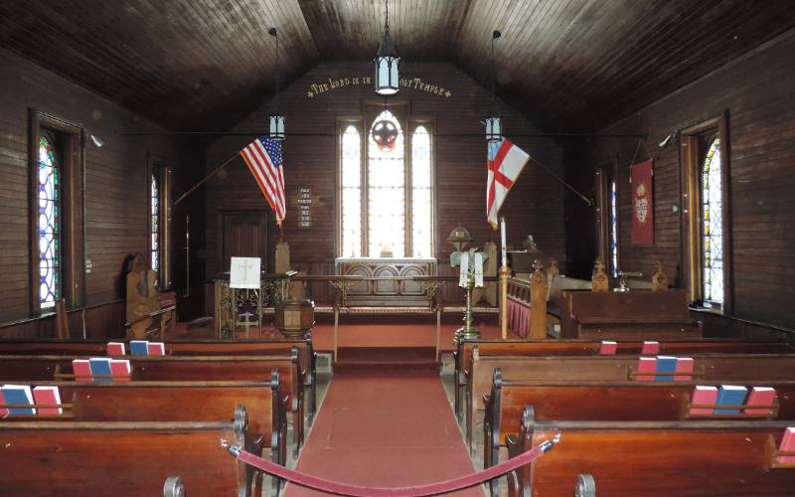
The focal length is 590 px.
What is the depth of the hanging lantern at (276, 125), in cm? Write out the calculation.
Endpoints: (277, 114), (277, 139)
Real span: about 37.8 cm
Apparent span = 139 - 114 = 25 px
Distance = focal length * real span / apparent span = 590 * 37.8 / 25 = 892.1 cm
